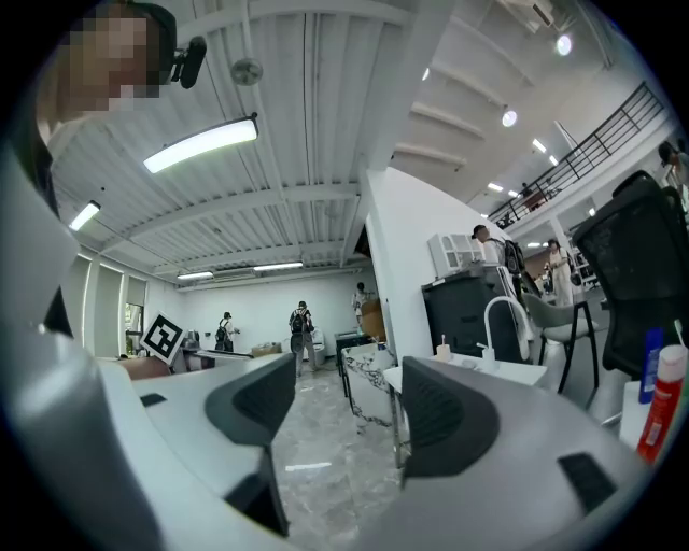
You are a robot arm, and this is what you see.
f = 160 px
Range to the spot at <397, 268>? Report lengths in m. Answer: 1.31
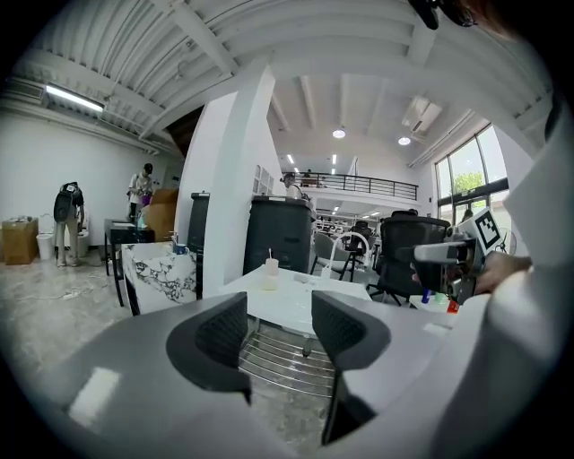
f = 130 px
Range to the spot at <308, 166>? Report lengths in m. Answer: 7.15
